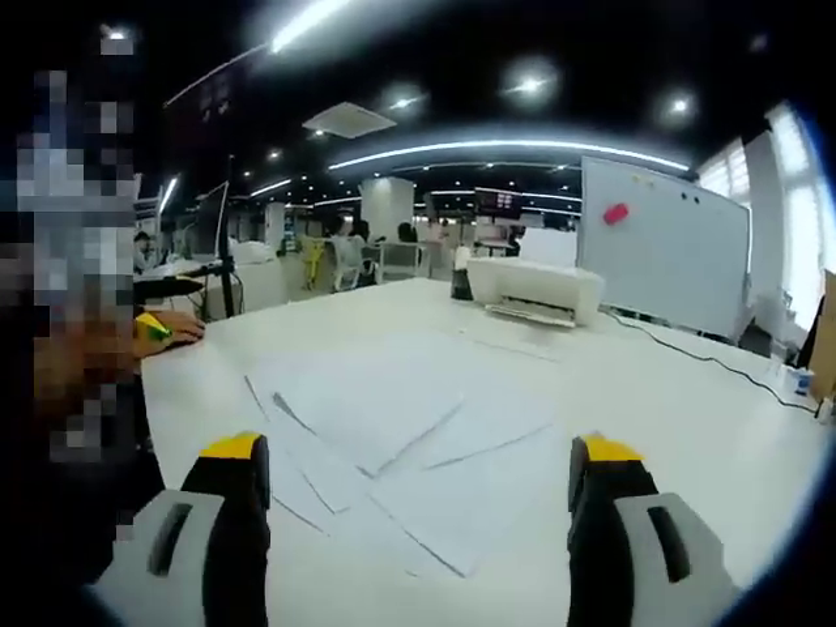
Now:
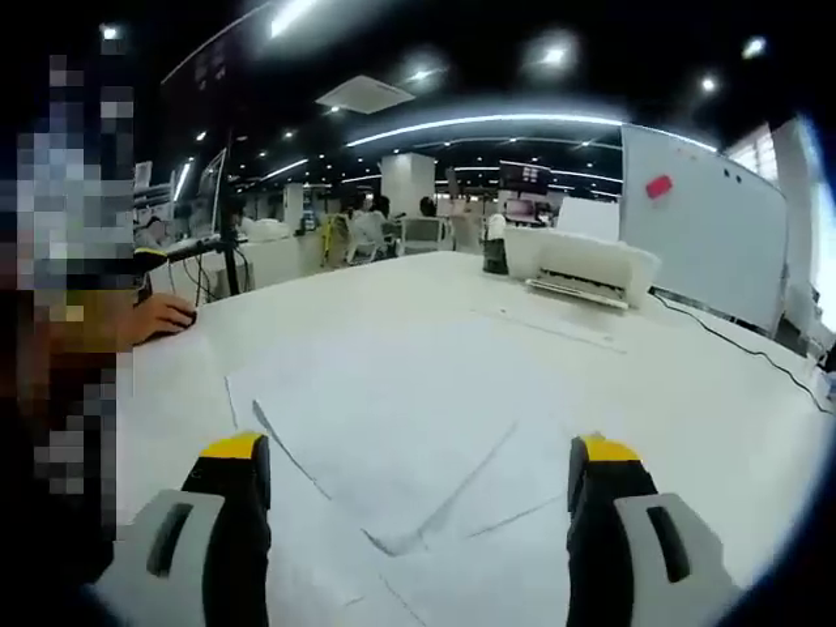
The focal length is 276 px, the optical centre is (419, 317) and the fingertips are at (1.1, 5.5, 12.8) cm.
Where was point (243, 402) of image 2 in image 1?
[265, 397]
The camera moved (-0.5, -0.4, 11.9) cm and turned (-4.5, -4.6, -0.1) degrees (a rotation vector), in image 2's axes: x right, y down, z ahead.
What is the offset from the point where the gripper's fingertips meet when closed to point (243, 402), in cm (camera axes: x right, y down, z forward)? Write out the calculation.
In image 1: (265, 397)
Lens distortion: too large to triangulate
Depth by eye ≈ 21.9 cm
Right of the camera ≈ -17.0 cm
Down from the camera ≈ 8.3 cm
Offset = (right, down, depth) - fingertips = (-17.0, 8.3, 21.9) - (1.1, 5.5, 12.8) = (-18.1, 2.8, 9.1) cm
Between the fingers? no
